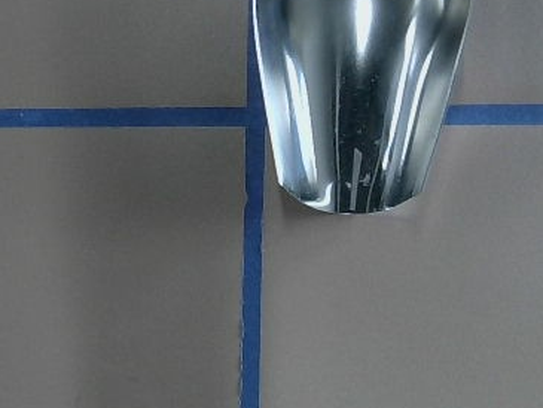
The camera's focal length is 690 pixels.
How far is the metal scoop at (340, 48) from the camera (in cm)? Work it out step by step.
Real size ≈ 9.3 cm
Endpoints: (255, 48), (461, 48)
Apparent size = 461 - 255 = 206 px
Depth = focal length * real size / apparent size = 690 * 9.3 / 206 = 31.2 cm
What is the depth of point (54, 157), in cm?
36.8
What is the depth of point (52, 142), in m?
0.368
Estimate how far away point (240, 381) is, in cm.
35.7
